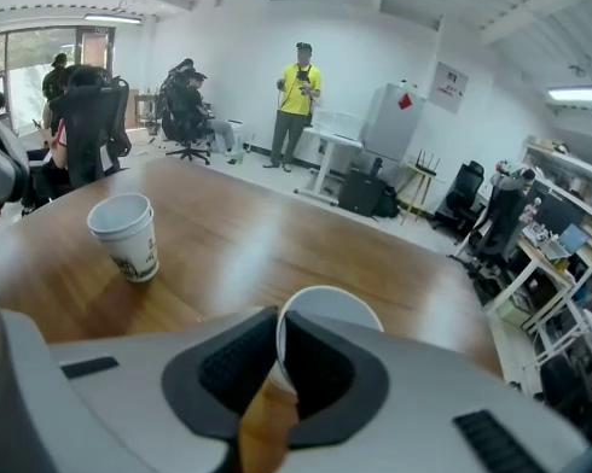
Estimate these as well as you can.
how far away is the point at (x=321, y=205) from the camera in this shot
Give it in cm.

206 cm

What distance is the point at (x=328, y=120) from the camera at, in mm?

1754 mm

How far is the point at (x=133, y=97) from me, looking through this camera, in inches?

100 in

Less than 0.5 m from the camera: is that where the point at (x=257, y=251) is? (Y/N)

Y

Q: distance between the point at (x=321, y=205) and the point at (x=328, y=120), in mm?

968 mm

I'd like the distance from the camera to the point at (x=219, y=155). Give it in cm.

258 cm

